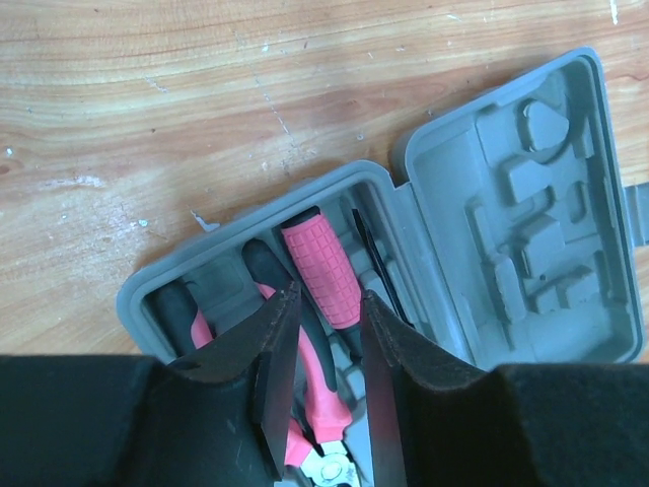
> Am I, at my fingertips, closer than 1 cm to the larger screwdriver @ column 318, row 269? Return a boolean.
False
